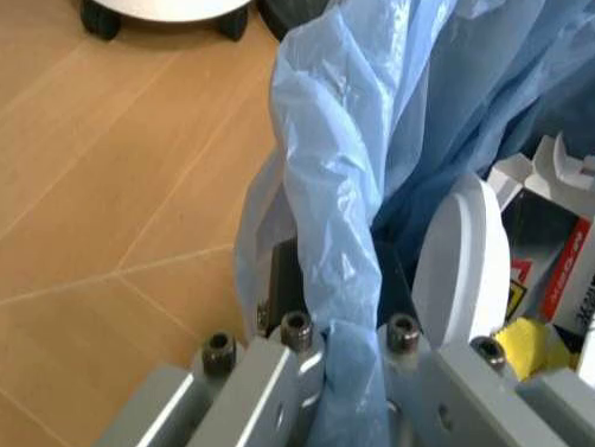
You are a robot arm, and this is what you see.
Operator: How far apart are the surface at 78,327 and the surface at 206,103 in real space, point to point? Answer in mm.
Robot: It's about 329 millimetres.
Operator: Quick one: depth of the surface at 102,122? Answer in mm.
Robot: The camera is 586 millimetres from the surface at 102,122.
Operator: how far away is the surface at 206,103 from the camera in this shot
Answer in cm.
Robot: Around 63.9 centimetres.
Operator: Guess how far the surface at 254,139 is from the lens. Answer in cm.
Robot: The depth is 62.0 centimetres.
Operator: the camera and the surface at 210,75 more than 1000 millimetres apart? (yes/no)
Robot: No
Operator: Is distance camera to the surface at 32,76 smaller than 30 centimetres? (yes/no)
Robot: No
